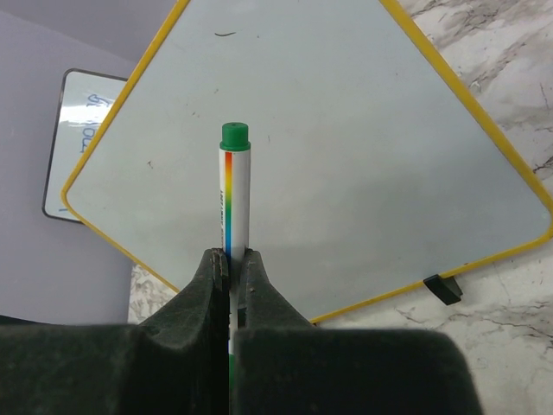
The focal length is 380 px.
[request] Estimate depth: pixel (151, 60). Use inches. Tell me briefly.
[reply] I'd say 9.9 inches.
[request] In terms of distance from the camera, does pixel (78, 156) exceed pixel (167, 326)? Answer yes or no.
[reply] Yes
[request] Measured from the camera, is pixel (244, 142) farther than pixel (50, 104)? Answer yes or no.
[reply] No
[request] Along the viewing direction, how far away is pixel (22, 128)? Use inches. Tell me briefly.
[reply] About 28.7 inches.
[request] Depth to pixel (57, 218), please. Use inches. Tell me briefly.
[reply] About 28.2 inches.
